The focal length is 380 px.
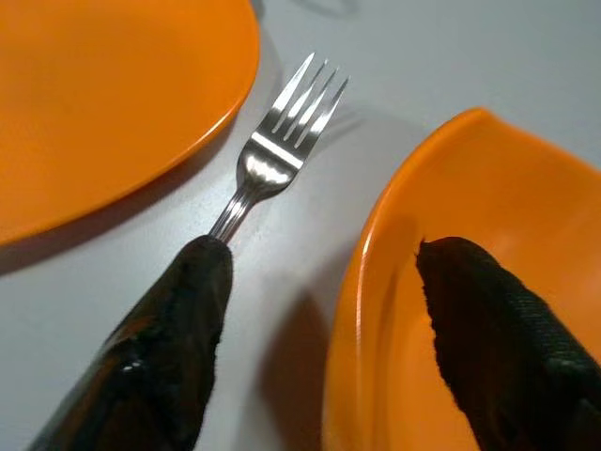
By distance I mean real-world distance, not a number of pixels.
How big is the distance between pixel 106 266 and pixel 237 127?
0.074 metres

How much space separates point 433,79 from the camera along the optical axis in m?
0.200

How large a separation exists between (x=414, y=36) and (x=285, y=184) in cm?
12.9

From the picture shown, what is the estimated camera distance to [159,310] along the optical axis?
68 millimetres

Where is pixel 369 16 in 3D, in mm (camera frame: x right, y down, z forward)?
(36, -109, 201)

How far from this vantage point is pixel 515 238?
0.145m

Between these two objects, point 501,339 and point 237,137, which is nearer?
point 501,339

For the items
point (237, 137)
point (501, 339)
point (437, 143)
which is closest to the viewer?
point (501, 339)

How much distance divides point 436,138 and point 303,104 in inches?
2.70

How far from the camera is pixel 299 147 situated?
0.497ft

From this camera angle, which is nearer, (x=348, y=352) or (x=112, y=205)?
(x=348, y=352)

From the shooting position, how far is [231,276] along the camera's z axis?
0.313 ft

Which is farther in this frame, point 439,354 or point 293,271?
point 293,271

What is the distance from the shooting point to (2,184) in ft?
0.377

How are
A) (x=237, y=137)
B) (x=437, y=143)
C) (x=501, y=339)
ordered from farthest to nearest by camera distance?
1. (x=237, y=137)
2. (x=437, y=143)
3. (x=501, y=339)

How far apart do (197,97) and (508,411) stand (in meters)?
0.136

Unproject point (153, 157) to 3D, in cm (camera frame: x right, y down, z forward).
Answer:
(-5.0, -2.2, 12.9)

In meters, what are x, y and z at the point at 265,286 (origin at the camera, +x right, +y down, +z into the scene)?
(-0.013, 0.022, 0.132)

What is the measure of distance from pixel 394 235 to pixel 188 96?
95mm

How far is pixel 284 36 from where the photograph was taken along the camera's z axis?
173 millimetres

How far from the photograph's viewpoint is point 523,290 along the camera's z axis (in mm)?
71

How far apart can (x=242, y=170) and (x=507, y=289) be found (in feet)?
0.320

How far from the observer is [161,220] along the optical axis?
13.3 cm
